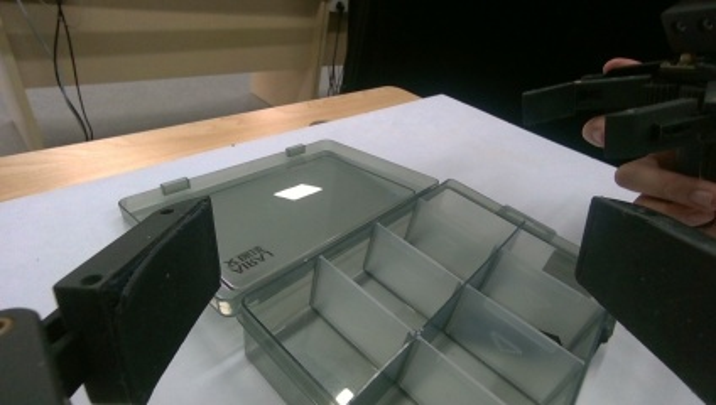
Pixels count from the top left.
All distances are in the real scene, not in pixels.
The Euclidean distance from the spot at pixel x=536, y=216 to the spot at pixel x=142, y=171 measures 353 mm.
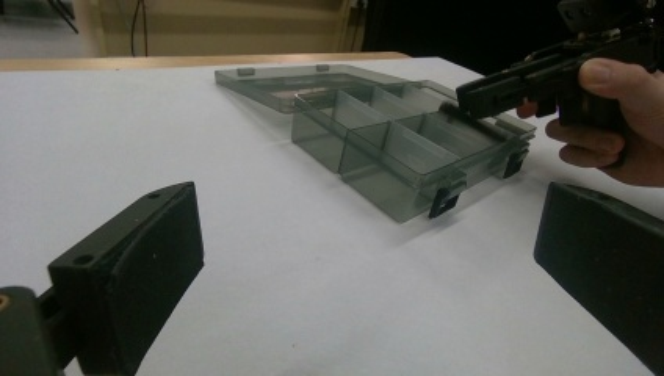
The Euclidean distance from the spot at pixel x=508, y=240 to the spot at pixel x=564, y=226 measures 182 mm.
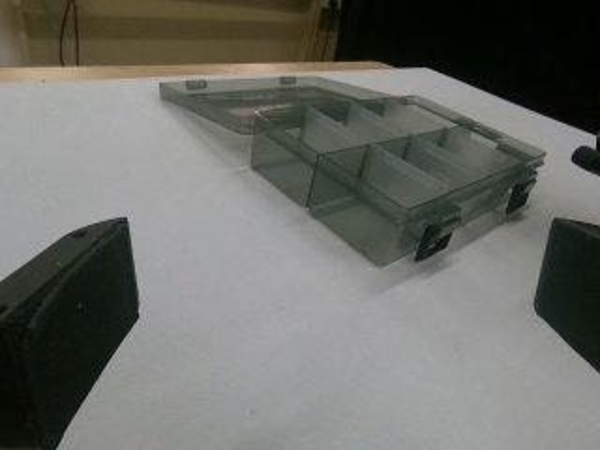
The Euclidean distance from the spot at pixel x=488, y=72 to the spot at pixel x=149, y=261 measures 1215 mm.
